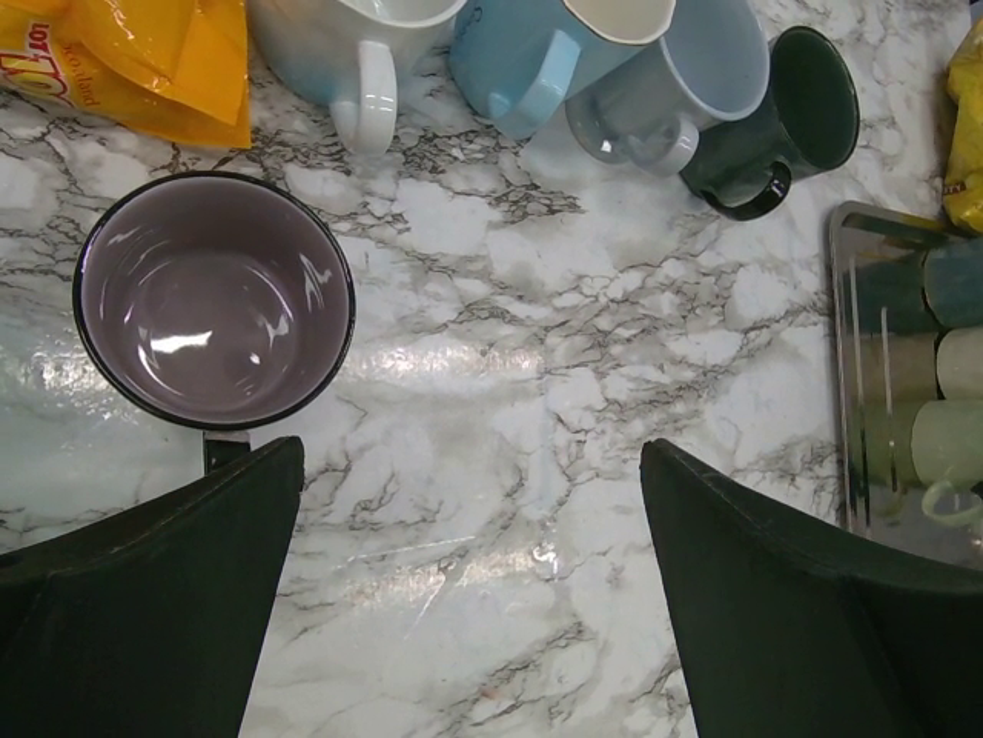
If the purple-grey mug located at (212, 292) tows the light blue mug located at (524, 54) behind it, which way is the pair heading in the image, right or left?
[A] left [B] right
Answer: A
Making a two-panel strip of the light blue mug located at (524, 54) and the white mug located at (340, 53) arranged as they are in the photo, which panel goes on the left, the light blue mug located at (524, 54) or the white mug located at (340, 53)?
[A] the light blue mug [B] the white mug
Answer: B
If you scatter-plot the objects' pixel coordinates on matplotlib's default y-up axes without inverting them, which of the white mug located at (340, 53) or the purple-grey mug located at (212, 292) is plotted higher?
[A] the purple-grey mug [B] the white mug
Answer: A
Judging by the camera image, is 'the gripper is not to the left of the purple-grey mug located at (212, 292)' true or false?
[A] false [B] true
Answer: B
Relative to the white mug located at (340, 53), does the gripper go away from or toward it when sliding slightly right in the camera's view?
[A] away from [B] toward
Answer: A
